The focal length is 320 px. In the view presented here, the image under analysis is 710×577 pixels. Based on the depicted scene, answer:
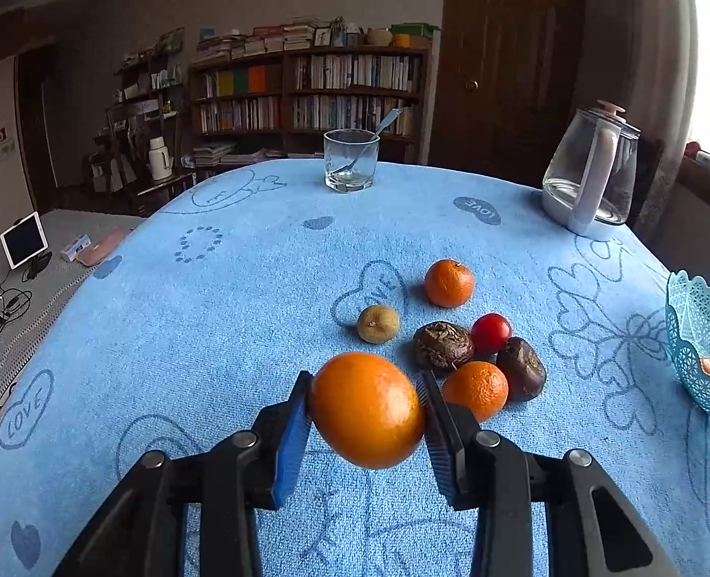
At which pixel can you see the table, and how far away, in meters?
(163, 318), 0.214 meters

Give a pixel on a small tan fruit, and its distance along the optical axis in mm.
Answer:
(378, 323), 204 mm

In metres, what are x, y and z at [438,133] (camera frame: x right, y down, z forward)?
(0.497, -0.948, 1.715)

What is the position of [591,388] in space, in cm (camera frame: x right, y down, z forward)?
(17.6, 7.3, 17.9)

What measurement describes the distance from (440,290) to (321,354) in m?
0.101

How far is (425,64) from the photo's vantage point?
1.361 metres

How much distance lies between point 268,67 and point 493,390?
211.9cm

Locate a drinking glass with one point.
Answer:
(351, 160)

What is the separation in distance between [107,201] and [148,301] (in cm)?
313.1

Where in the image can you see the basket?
(704,339)

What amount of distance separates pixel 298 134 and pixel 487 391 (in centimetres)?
201.1

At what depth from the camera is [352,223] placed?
1.101 ft

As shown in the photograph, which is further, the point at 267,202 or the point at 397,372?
the point at 267,202

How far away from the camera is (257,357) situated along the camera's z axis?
20.0cm

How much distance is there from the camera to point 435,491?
0.445 feet

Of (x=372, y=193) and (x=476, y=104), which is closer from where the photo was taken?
(x=372, y=193)

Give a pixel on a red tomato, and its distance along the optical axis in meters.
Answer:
(491,332), 0.201 meters

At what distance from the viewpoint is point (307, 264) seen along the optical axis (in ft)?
0.902

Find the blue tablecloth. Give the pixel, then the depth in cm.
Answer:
[188, 344], 20.0 cm

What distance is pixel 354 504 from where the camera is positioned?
0.130 meters

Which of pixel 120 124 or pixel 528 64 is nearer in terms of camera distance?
pixel 528 64

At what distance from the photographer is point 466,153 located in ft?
5.678

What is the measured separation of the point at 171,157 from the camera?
5.248ft
